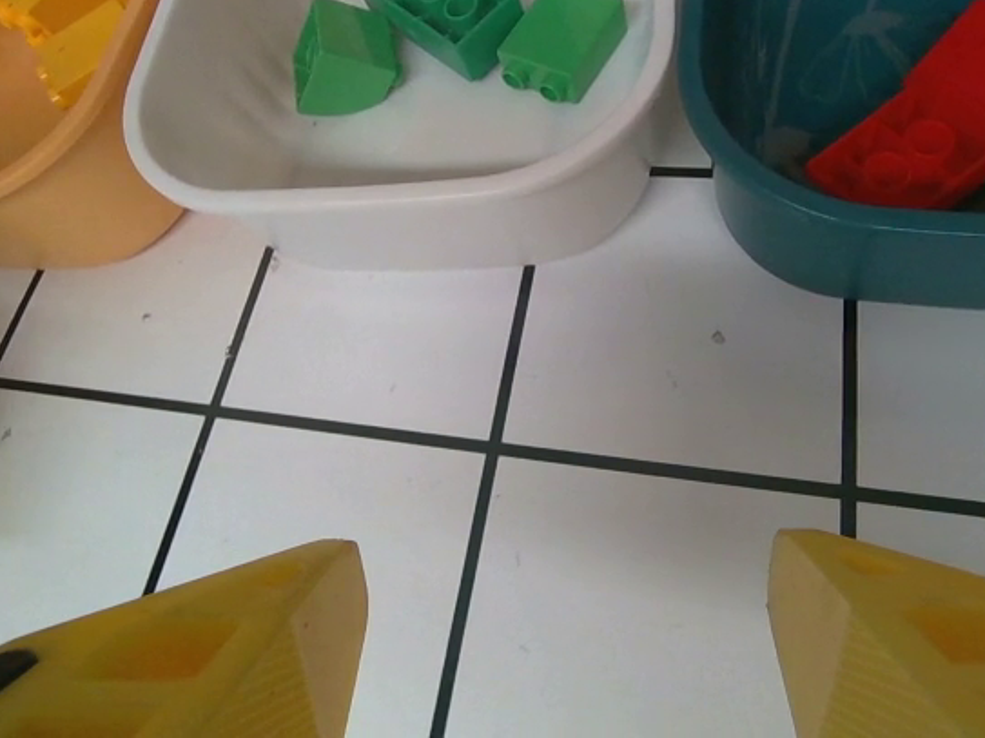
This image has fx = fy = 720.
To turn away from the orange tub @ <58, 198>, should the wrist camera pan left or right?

Right.

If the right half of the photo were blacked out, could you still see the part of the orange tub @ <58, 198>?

Yes.

